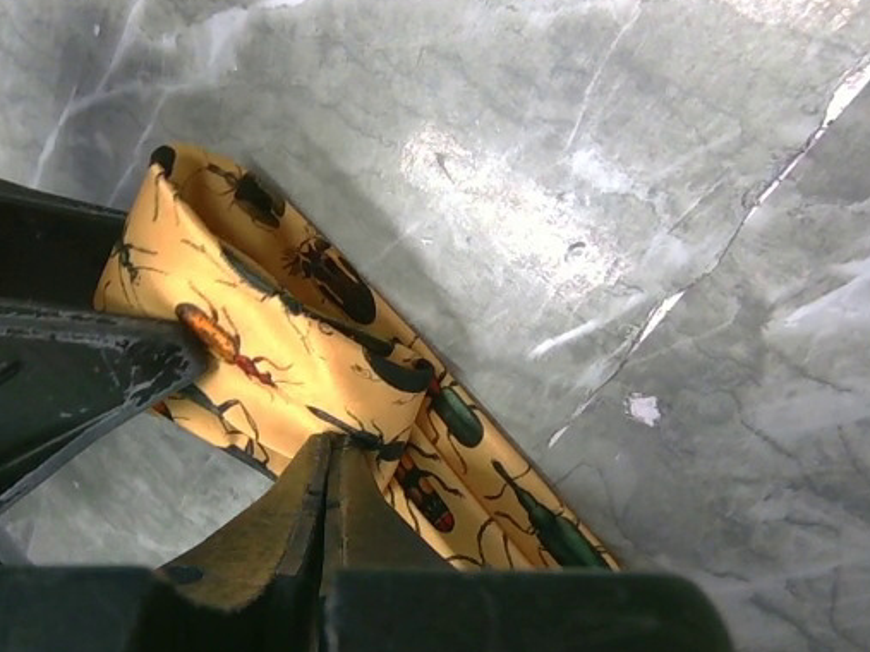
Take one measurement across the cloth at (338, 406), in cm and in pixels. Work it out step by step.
Real size ≈ 4.6 cm
Endpoints: (270, 475), (413, 331)
Size in pixels = sqrt((413 - 270)^2 + (475 - 331)^2) = 203 px
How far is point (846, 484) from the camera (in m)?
0.105
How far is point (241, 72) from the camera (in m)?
0.153
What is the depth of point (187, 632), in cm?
4.1
